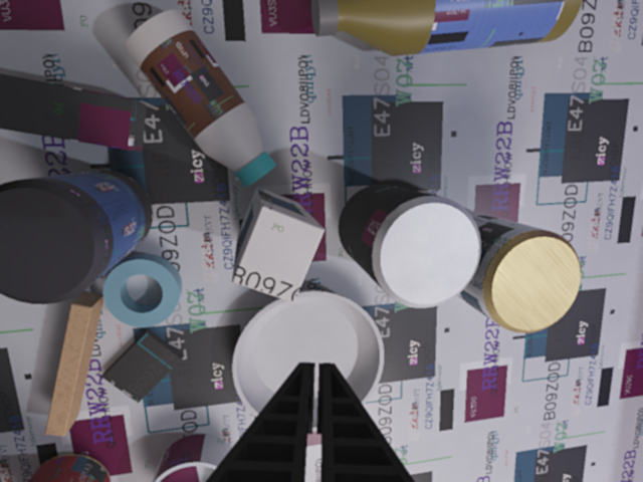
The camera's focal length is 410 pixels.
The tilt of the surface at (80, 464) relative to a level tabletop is 90 deg.
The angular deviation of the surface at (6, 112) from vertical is 90 deg.
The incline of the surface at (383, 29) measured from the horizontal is 53 deg.
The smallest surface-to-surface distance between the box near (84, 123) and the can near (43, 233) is 19 mm.
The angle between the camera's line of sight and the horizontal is 74 deg.
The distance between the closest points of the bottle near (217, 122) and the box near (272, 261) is 6 mm.
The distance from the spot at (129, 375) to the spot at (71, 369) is 45 mm.
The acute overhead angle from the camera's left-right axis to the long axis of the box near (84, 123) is 10 deg.
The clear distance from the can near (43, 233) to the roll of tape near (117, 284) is 6 mm.
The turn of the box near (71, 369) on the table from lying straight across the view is 73 deg.
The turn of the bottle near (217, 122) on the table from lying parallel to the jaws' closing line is 53 deg.
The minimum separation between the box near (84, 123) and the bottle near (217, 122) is 14 mm.
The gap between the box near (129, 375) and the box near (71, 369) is 12 mm.
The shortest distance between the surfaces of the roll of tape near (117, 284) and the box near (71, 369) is 6 mm.
